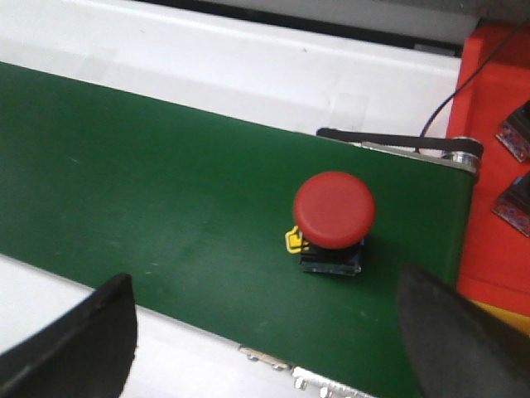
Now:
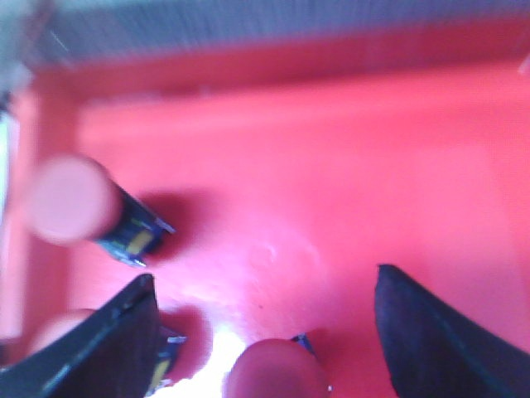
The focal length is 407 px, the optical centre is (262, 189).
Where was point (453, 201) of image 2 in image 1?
out of view
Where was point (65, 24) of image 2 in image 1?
out of view
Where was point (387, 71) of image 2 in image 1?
out of view
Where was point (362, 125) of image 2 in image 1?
out of view
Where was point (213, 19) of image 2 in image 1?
out of view
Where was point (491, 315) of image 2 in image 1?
out of view
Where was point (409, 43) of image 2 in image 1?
out of view
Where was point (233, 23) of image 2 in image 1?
out of view
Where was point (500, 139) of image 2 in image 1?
out of view
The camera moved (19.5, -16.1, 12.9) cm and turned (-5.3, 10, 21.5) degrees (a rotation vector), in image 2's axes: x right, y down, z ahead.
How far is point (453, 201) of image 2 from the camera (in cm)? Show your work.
Same point in image 1: out of view, so can't triangulate
Depth by eye ≈ 23.3 cm
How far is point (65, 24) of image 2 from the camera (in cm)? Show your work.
Same point in image 1: out of view, so can't triangulate
Depth by eye ≈ 18.6 cm
